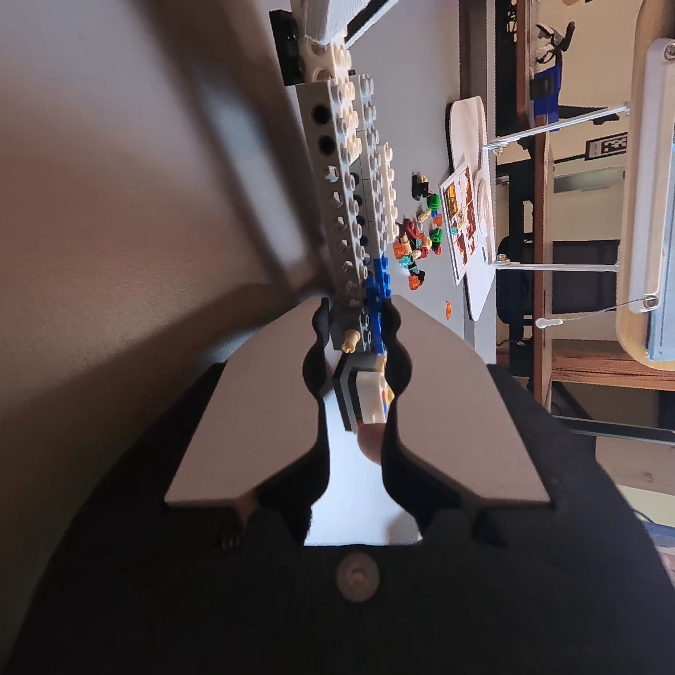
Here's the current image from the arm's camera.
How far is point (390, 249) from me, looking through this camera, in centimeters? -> roughly 22.0 cm
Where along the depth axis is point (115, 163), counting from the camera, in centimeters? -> roughly 9.0 cm
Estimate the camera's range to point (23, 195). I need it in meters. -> roughly 0.076 m
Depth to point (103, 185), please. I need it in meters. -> roughly 0.088 m
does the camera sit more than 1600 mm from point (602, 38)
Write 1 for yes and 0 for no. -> 1
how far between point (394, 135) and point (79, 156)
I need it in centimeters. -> roughly 18.7 cm
